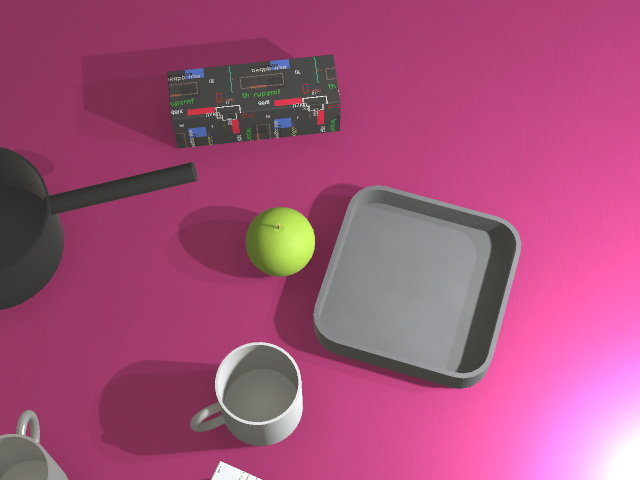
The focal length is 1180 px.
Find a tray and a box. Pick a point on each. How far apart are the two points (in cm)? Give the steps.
Tray: pixel (417, 286), depth: about 137.3 cm
Box: pixel (254, 101), depth: about 140.0 cm
Difference across the image: about 28.9 cm
Depth difference = 140.0 - 137.3 = 2.7 cm
Straight-line distance = sqrt(difference across the image^2 + depth difference^2) = sqrt(28.9^2 + 2.7^2) = 29.0 cm
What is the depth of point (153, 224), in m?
1.41
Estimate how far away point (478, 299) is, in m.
1.37
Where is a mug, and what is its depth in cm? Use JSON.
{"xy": [27, 454], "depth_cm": 126.7}
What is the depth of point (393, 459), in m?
1.29
